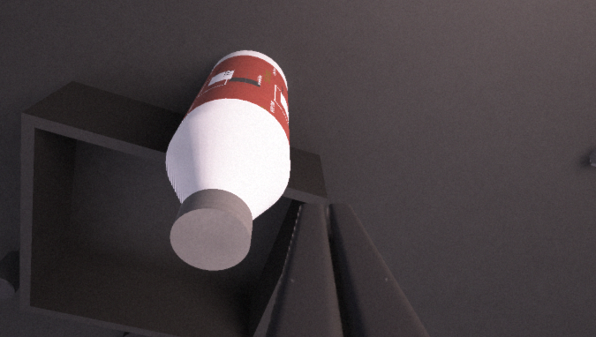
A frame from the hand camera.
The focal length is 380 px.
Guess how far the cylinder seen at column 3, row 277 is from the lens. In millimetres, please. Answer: About 342 mm from the camera.
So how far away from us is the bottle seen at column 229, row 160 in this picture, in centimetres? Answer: 16.1 cm, roughly.
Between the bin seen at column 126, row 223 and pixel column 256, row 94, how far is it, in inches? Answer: Close to 8.7 in.
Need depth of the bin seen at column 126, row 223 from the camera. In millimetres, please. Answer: The camera is 353 mm from the bin seen at column 126, row 223.
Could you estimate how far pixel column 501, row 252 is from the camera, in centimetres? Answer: Depth: 39.0 cm.
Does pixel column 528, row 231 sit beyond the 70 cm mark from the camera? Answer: Nope
